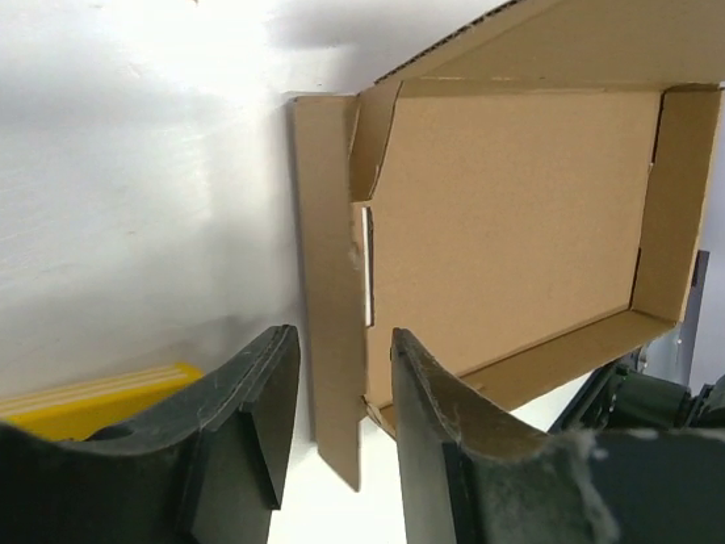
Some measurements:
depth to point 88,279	13 cm.
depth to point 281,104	16 cm.
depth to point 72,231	12 cm.
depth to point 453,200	21 cm.
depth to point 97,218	13 cm.
